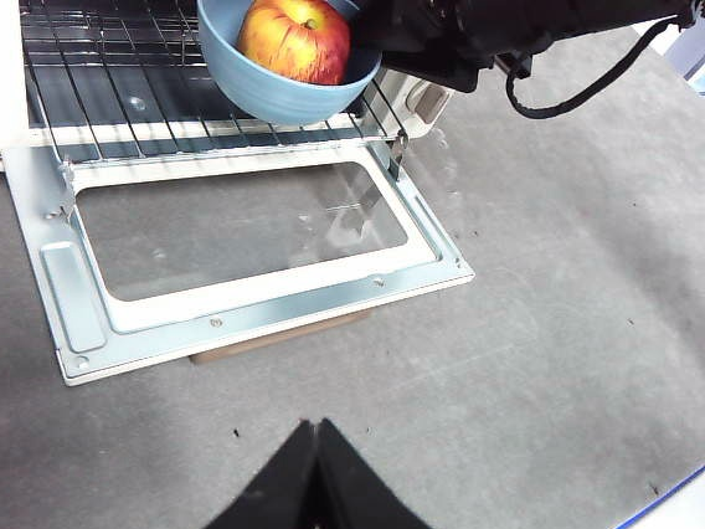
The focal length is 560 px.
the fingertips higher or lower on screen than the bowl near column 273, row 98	Lower.
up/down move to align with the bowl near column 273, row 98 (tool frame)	Up: 6 centimetres.
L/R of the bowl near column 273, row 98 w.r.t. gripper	Left.
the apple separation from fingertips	28 centimetres.
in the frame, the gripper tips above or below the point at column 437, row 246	Below.
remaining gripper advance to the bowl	26 centimetres.
